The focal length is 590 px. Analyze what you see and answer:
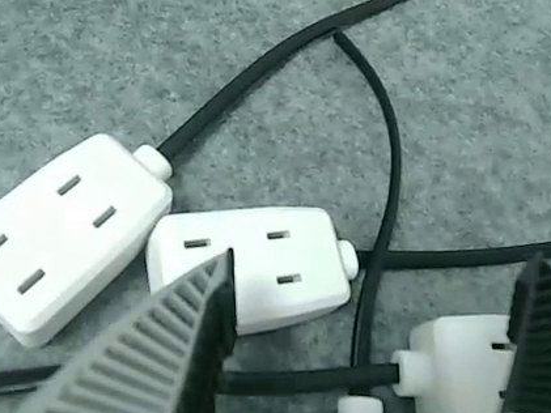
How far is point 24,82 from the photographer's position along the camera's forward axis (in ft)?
0.580

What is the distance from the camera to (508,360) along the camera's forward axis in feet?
0.519

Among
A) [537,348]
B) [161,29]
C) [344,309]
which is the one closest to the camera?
[537,348]

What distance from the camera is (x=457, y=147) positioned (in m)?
0.205

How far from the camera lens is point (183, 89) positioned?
7.44 inches

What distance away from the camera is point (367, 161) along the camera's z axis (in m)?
0.195

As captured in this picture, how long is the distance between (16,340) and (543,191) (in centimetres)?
17.3

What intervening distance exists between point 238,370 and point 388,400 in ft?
0.140

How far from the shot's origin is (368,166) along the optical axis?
0.194 metres

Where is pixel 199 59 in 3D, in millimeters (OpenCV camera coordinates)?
(-25, -49, 195)

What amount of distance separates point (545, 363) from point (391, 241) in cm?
9.5

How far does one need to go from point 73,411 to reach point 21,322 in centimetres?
5.8

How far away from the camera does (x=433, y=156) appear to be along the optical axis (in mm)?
201

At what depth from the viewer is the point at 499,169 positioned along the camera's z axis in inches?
8.11

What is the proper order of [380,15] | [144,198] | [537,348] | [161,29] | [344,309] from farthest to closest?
[380,15] → [161,29] → [344,309] → [144,198] → [537,348]

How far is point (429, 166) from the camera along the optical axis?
19.9cm

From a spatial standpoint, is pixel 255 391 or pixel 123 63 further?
pixel 123 63

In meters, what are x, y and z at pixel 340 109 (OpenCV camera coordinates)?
(0.022, -0.033, 0.200)

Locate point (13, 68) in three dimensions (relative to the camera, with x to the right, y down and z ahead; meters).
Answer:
(-0.078, -0.041, 0.178)

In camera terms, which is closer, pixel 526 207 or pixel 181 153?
pixel 181 153

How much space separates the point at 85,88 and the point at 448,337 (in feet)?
0.420

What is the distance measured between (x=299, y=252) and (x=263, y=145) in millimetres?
46

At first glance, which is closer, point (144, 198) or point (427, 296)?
point (144, 198)
